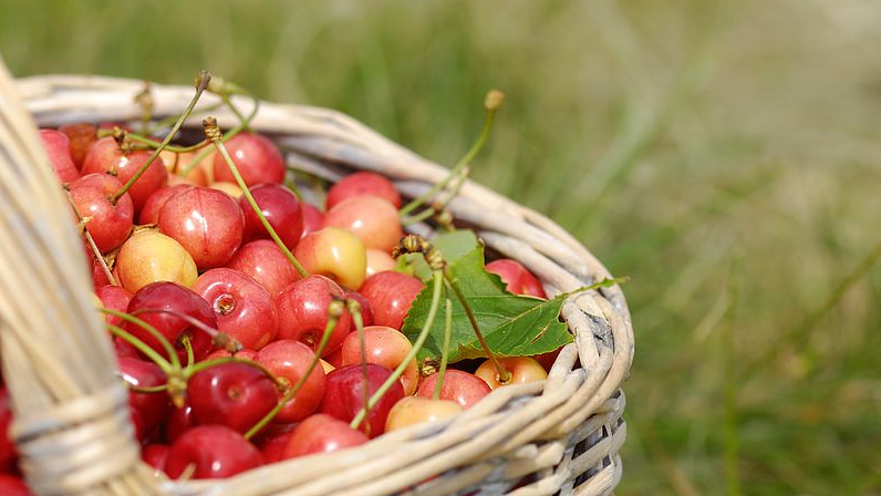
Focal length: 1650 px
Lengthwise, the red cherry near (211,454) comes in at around 19 millimetres.
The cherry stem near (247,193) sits 424 millimetres from the camera.
